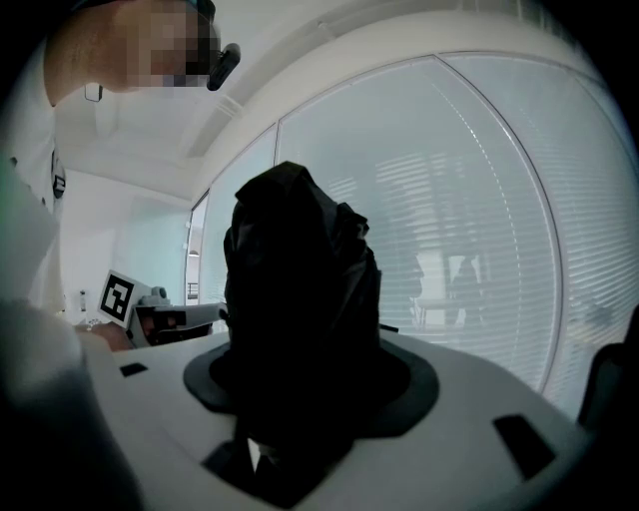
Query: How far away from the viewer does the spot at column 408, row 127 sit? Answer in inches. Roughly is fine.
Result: The spot at column 408, row 127 sits about 17 inches away.
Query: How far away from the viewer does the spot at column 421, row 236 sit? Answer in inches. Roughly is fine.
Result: The spot at column 421, row 236 sits about 16 inches away.
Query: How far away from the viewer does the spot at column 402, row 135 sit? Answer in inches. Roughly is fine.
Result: The spot at column 402, row 135 sits about 18 inches away.
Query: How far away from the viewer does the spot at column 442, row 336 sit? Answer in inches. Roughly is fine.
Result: The spot at column 442, row 336 sits about 13 inches away.
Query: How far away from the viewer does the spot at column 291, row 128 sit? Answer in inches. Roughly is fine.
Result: The spot at column 291, row 128 sits about 33 inches away.
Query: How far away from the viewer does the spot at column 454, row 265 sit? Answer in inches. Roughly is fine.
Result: The spot at column 454, row 265 sits about 14 inches away.
